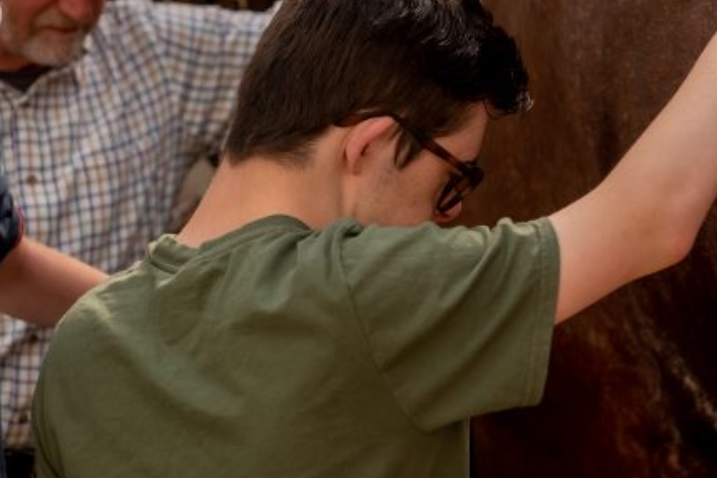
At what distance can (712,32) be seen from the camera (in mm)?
1772

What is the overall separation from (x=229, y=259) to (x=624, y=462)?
1.03 m

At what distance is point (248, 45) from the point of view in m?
2.47

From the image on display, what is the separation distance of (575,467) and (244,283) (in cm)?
110

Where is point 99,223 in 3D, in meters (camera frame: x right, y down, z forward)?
(-0.38, -0.02, 2.33)

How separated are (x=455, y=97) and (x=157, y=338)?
1.03 ft

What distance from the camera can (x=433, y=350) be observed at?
125 centimetres

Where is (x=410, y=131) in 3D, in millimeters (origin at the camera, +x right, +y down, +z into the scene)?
(42, -88, 1317)

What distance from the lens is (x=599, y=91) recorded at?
1.99 m

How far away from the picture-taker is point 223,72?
246 centimetres

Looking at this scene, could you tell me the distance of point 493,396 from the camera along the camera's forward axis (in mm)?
1246

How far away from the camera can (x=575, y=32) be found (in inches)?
80.7

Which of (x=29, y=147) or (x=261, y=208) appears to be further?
(x=29, y=147)

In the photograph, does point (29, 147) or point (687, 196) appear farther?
point (29, 147)

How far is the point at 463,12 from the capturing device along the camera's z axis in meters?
1.35

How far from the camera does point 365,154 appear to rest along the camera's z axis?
1.32 meters

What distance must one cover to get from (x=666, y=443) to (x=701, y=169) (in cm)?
87

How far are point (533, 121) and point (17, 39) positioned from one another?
745 millimetres

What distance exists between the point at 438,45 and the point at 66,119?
115 cm

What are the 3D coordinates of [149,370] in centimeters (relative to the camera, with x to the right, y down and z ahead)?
(-17, 11, 131)

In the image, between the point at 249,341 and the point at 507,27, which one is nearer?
the point at 249,341
